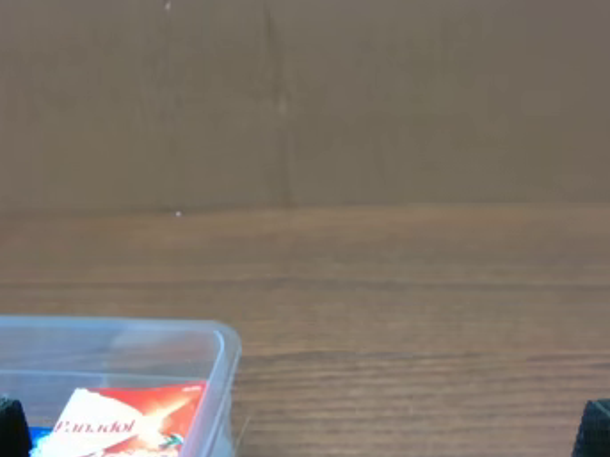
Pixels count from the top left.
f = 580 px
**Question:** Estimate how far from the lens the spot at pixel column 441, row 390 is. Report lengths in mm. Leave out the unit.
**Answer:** 371

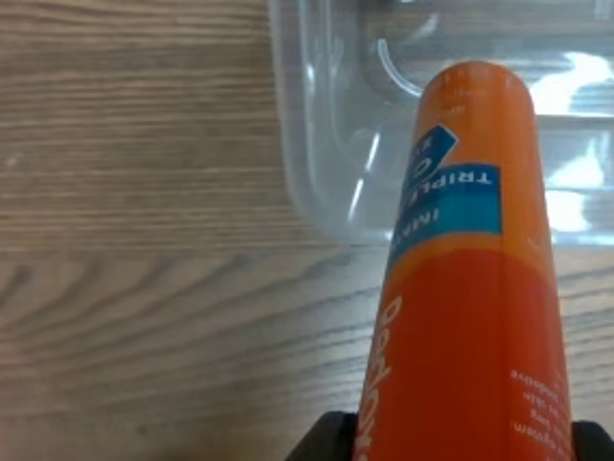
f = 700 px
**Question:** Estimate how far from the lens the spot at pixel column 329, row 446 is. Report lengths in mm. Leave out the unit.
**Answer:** 83

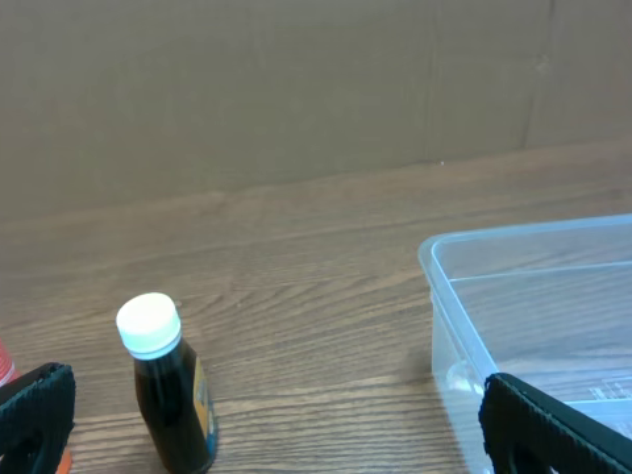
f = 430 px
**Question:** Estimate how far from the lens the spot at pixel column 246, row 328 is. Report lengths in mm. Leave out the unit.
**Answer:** 356

